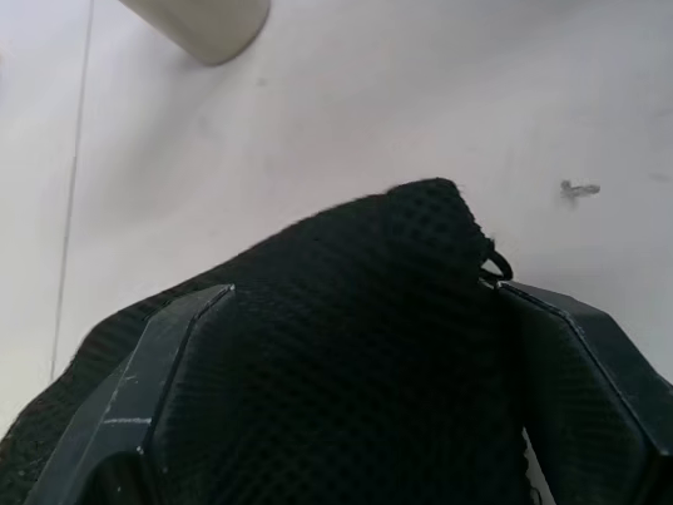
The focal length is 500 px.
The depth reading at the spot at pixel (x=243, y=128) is 0.186 m.
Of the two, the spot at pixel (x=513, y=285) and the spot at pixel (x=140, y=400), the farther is the spot at pixel (x=513, y=285).
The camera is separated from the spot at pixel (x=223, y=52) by 0.205 m.
